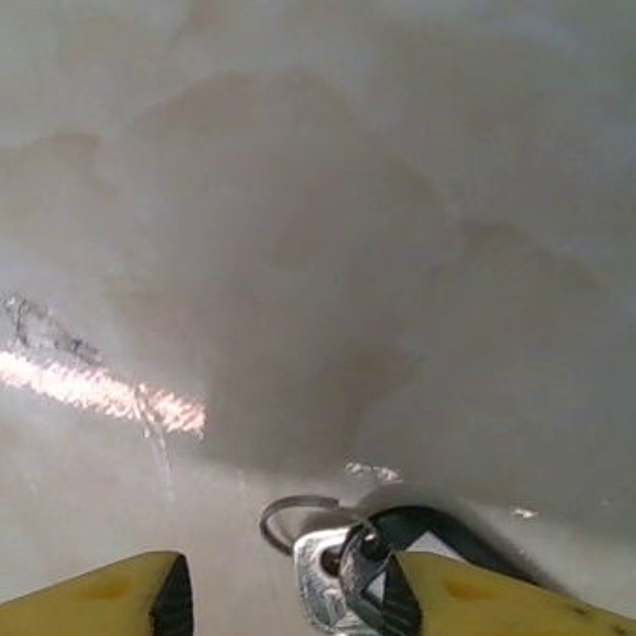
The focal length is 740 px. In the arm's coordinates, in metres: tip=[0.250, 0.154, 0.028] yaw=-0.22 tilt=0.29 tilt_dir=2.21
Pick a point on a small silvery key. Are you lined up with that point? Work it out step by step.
Small silvery key: pixel (331, 580)
Going straight down, the gripper lands at: (317, 505)
Offset right in the picture ~ 0.002 m
Offset up in the picture ~ -0.013 m
Picture right, in the arm's axes = (cos(yaw), sin(yaw)) = (cos(-0.22), sin(-0.22)) = (0.976, -0.218)
Picture up, in the arm's axes = (-sin(yaw), cos(yaw)) = (0.218, 0.976)
Move = offset right * picture right + offset up * picture up = 0.002 * (0.976, -0.218) + (-0.013) * (0.218, 0.976) = (-0.001, -0.013) m
Goal = tip + move = (0.250, 0.154) + (-0.001, -0.013) = (0.249, 0.141) m
Distance to move = sqrt((-0.001)**2 + (-0.013)**2) = 0.013 m
Lined up (within 0.02 m)? 0.013 < 0.02, so yes
